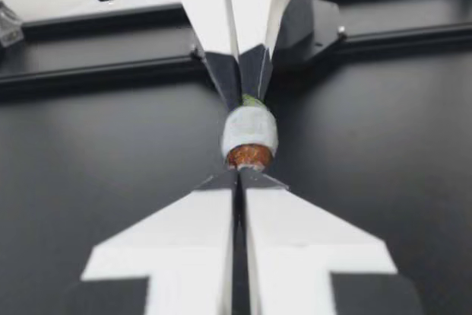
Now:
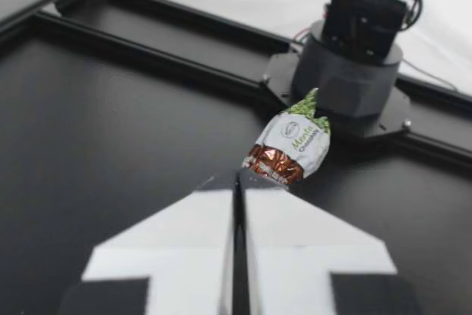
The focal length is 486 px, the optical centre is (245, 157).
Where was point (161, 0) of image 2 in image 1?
[74, 18]
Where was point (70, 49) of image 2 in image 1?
[9, 103]
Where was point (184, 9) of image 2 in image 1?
[98, 17]
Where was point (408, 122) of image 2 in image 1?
[342, 28]
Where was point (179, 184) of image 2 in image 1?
[153, 180]
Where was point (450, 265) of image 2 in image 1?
[423, 142]
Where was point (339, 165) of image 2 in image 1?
[292, 97]
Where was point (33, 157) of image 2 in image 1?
[14, 215]
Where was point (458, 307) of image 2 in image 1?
[442, 177]
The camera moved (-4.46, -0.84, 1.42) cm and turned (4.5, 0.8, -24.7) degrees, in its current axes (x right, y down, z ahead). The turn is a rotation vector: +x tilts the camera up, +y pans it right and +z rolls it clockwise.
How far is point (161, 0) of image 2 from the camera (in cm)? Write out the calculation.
Match in image 1: (74, 18)
Lens distortion: small
Without the rotation = (74, 18) rotated by (-4.5, -0.8, 24.7) degrees = (135, -2)
Parallax in x = 135 − 161 = -26 px
Pixels from centre = 135 − 245 = -110 px
Depth = (focal length × move right − pixels from centre × move ahead) / parallax = (486 × (-4.46) − (-110) × 1.42) / (-26) = (-2167.56 − (-156.2)) / (-26) = -2011.36 / (-26) = 77.4 cm
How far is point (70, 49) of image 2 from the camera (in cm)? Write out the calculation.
Match in image 1: (9, 103)
Lens distortion: small
Without the rotation = (9, 103) rotated by (-4.5, -0.8, 24.7) degrees = (40, 46)
Parallax in x = 40 − 70 = -30 px
Pixels from centre = 40 − 245 = -205 px
Depth = (focal length × move right − pixels from centre × move ahead) / parallax = (486 × (-4.46) − (-205) × 1.42) / (-30) = (-2167.56 − (-291.1)) / (-30) = -1876.46 / (-30) = 62.5 cm
